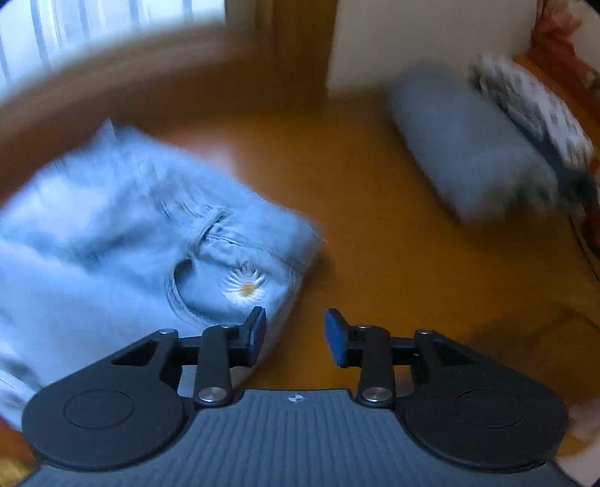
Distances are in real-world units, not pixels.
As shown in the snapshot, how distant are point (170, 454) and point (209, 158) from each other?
1.064ft

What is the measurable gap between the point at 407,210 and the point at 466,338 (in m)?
0.144

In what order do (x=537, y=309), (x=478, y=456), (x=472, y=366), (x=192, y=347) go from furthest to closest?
(x=537, y=309)
(x=192, y=347)
(x=472, y=366)
(x=478, y=456)

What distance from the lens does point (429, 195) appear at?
0.298 meters

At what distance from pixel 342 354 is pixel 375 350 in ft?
0.043

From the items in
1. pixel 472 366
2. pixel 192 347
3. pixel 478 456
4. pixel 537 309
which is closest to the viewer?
pixel 478 456

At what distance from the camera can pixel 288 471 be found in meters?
0.039

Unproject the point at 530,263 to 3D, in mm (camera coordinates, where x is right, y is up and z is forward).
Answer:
(264, -5, 249)

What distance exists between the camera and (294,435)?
4.5cm

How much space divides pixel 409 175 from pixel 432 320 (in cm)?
19.2

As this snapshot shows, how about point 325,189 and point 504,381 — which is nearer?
point 504,381

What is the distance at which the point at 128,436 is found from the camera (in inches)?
1.61

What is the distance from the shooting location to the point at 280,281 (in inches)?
6.80

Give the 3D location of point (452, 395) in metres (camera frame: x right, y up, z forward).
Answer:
(0.034, -0.032, 0.052)

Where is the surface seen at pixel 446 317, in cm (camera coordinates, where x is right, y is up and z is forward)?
(11.7, -4.9, 20.6)

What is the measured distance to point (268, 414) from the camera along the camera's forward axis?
0.168 feet

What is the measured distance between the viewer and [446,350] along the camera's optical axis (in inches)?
3.09

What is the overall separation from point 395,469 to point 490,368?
0.042 meters

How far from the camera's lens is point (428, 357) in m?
0.076

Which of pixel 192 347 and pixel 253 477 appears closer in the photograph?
pixel 253 477

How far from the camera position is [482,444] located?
0.037m

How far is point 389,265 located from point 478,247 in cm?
11.4

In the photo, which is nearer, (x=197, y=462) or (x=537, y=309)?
(x=197, y=462)
